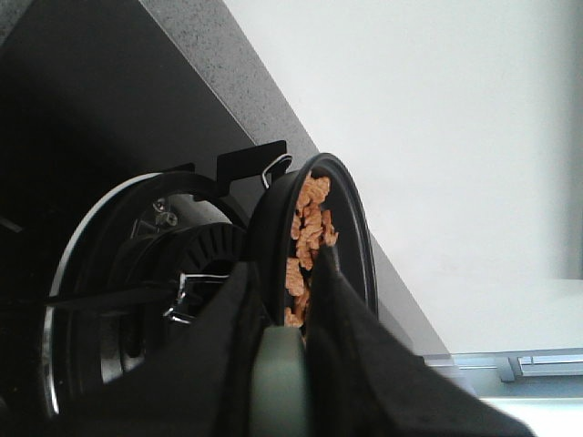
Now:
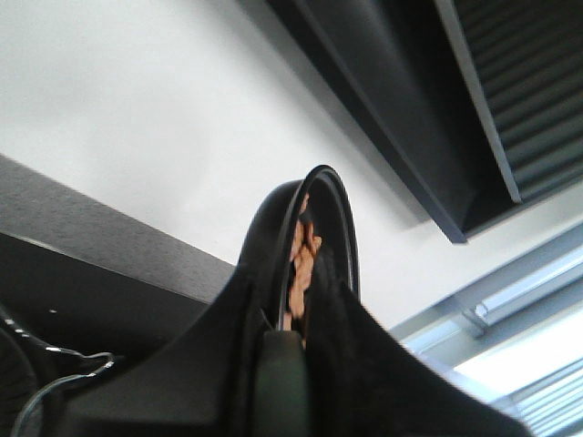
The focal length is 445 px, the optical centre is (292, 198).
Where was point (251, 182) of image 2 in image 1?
[456, 177]
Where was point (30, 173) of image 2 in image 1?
[271, 88]
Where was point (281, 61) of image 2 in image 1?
out of view
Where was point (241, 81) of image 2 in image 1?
[537, 76]
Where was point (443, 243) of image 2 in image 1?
[582, 306]
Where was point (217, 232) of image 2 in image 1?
[384, 208]
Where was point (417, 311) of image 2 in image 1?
[500, 351]
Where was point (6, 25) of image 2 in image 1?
out of view
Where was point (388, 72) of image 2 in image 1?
out of view
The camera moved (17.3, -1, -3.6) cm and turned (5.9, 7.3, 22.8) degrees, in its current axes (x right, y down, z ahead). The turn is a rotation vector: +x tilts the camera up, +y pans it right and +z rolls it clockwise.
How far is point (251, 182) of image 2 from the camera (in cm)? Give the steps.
Match in image 1: (456, 177)
Lens distortion: small
Corrected for the turn = (456, 177) rotated by (-5.9, -7.3, -22.8) degrees = (384, 173)
Disparity in x = 384 - 251 = 133 px
Pixels from centre = 384 - 292 = 92 px
Depth = (focal length * move right - pixels from centre * move ahead) / disparity = (445 * 17.3 - 92 * (-3.6)) / 133 = (7698.5 - (-331.2)) / 133 = 8029.7 / 133 = 60.4 cm
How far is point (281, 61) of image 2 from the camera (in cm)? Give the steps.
Match in image 1: out of view, so can't triangulate
Estimated depth: about 48.0 cm
